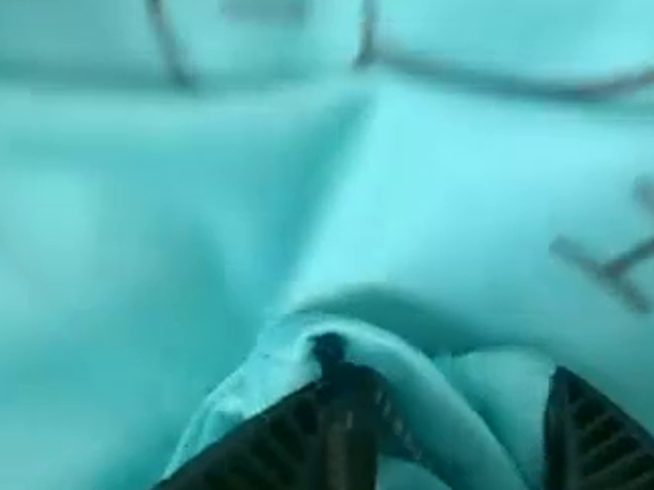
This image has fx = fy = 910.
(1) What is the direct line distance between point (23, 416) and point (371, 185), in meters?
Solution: 0.060 m.
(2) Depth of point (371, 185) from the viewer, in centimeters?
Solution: 12.8 cm.
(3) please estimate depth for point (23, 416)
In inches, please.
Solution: 5.4 in.
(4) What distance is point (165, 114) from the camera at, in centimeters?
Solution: 13.0 cm.
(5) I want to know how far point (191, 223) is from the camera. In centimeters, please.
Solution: 13.2 cm.
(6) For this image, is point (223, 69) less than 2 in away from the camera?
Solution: No.
